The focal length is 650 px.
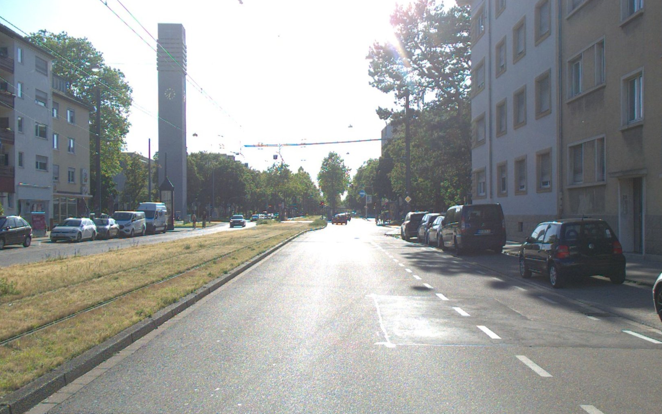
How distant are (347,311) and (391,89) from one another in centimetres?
4588

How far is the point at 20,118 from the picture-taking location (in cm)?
5513

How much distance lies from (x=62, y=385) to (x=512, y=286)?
1141cm

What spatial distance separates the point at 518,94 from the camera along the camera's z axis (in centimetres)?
3208

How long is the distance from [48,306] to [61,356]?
3569 millimetres

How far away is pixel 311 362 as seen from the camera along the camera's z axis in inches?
276

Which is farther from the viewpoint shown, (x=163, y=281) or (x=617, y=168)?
(x=617, y=168)

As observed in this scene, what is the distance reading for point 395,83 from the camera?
54532mm

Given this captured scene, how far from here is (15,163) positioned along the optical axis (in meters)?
54.2

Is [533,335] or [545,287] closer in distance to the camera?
[533,335]

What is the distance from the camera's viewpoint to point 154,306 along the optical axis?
1005 centimetres

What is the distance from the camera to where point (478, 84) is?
4134cm

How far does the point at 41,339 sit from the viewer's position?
746 cm

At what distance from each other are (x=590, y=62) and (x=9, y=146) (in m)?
46.7

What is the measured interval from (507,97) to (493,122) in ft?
10.6

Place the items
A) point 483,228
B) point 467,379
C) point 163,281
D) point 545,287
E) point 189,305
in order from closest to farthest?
point 467,379 < point 189,305 < point 163,281 < point 545,287 < point 483,228

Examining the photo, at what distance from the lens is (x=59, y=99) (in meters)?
64.0

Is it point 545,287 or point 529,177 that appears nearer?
point 545,287

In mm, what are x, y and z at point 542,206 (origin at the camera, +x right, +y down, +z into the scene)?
(9311, -22, 28534)

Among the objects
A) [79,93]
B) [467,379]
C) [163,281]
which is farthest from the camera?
[79,93]

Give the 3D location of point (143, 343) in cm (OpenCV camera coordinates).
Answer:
(-228, 158, 802)

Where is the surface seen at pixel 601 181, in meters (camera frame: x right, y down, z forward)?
(9.18, -0.83, 21.99)

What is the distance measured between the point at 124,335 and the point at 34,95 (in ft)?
183
